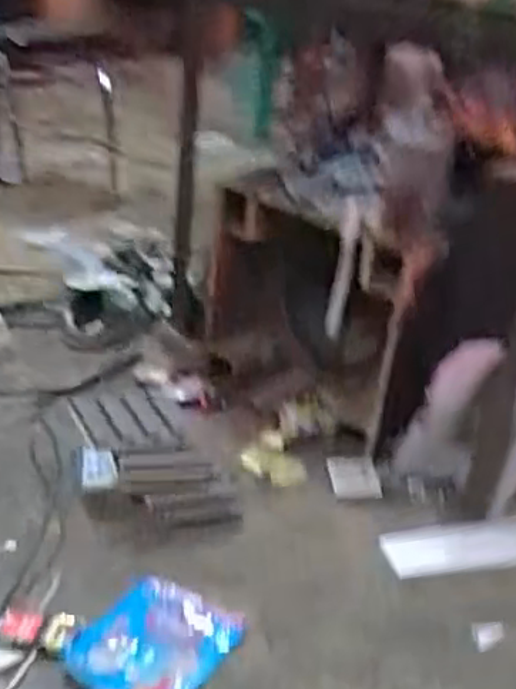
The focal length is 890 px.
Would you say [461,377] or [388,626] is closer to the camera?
[388,626]

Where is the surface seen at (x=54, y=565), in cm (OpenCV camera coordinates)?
(-27.8, 30.1, 118.2)

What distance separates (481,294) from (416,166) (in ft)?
0.748

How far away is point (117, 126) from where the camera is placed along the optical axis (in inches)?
107.59

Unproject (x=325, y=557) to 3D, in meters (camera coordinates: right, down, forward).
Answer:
(0.098, 0.305, 1.247)

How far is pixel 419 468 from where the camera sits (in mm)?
1471

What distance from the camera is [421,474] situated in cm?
147.8

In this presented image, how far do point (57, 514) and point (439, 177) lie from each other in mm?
730

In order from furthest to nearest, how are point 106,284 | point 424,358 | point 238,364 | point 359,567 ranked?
point 106,284 > point 238,364 > point 424,358 > point 359,567

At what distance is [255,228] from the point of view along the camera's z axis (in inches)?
61.83

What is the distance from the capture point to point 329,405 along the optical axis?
60.77 inches

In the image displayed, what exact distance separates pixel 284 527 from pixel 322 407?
0.947ft

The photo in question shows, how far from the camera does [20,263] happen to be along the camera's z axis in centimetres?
203.1

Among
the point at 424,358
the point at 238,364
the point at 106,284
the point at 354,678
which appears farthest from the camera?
the point at 106,284

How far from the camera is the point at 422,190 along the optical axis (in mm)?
1357

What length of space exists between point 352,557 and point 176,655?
1.062ft

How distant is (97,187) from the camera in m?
2.726

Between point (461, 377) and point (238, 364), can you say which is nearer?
point (461, 377)

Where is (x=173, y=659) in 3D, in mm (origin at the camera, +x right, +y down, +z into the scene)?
(-104, 385, 1042)

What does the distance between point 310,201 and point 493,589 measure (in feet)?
2.159

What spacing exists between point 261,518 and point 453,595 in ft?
1.052

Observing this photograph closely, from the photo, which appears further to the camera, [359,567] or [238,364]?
[238,364]

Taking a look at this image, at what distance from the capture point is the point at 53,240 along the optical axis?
2.108 meters
